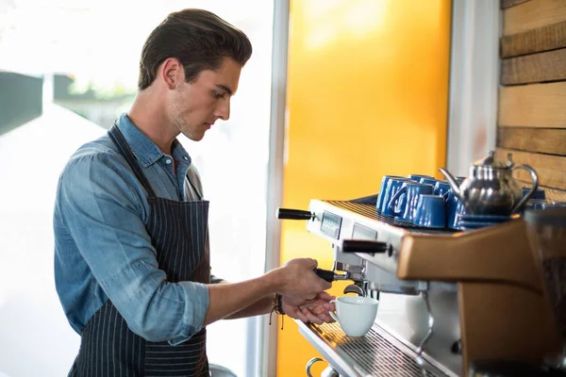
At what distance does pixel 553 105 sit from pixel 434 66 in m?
0.72

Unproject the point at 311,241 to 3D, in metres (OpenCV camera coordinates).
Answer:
(0.12, 0.22, 2.93)

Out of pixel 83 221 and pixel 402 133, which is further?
pixel 402 133

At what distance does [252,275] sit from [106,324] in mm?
1326

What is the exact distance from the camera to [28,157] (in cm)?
270

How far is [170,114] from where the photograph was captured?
175cm

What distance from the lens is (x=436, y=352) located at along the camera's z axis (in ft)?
4.81

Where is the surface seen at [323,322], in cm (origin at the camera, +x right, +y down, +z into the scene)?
(10, 34, 180)

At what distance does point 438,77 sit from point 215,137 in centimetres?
102

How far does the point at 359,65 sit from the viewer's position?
2971 millimetres

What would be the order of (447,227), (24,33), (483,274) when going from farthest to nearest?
(24,33) → (447,227) → (483,274)

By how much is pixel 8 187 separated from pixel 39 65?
480 mm

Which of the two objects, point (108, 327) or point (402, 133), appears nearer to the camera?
point (108, 327)

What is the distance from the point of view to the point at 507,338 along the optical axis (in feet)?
3.86

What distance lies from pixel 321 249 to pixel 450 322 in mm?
1558

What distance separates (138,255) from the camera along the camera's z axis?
1.48 meters

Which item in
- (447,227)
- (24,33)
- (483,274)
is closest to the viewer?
(483,274)

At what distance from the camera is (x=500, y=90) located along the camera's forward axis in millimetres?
2930

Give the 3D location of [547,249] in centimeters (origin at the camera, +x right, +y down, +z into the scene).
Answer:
(40, 9, 106)

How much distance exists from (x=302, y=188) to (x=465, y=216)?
1.59 meters

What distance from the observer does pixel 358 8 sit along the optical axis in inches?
117

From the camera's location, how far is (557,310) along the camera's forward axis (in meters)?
1.07
